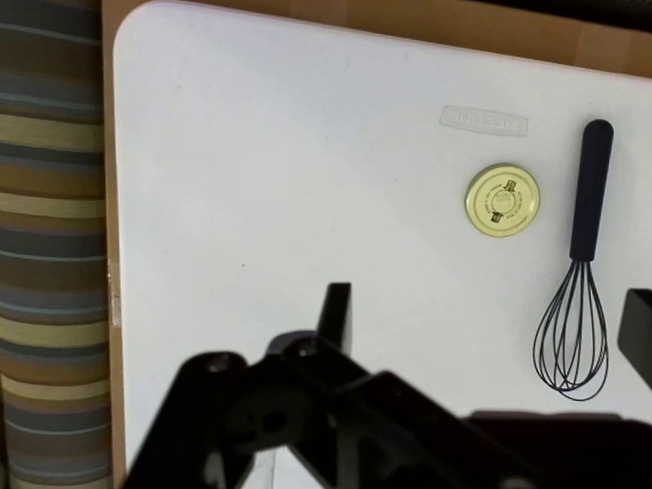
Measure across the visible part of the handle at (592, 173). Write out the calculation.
Actual size ≈ 12.4 cm
Edges: (580, 260), (600, 119)
Size in the image = √((600 − 580)² + (260 − 119)²) = 142 px
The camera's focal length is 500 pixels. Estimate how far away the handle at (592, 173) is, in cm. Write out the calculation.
Distance = focal length × actual size ÷ size in the image = 500 × 12.4 ÷ 142 = 43.7 cm
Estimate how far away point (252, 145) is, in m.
0.42
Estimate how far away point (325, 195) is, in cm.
43.9
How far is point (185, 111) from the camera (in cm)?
40.7
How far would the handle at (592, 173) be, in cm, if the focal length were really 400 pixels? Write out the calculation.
Distance = focal length × actual size ÷ size in the image = 400 × 12.4 ÷ 142 = 34.9 cm
